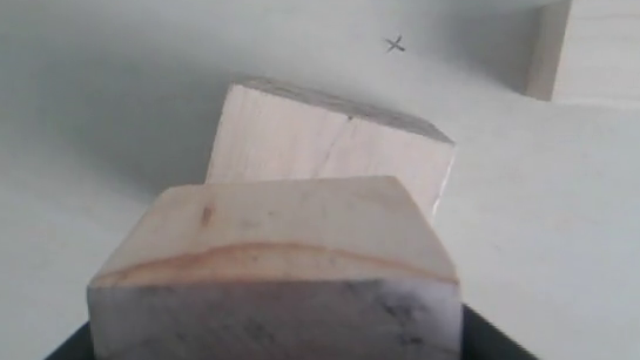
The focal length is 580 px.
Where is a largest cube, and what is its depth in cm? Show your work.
Position in the image: (324, 153)
Edges: (217, 128), (451, 166)
Apparent size = √((451 - 217)² + (166 - 128)²) = 237 px
Real size ≈ 8.0 cm
Depth = focal length · real size / apparent size = 580 · 8.0 / 237 = 19.6 cm
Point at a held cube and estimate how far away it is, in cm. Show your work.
Position in the image: (273, 340)
Edges: (92, 334), (460, 334)
Apparent size = 460 - 92 = 368 px
Real size ≈ 5.7 cm
Depth = focal length · real size / apparent size = 580 · 5.7 / 368 = 9.0 cm
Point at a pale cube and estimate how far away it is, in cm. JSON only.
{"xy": [591, 45], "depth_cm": 21.3}
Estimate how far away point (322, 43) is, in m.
0.27
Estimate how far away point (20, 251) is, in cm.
31.4
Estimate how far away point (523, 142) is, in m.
0.26
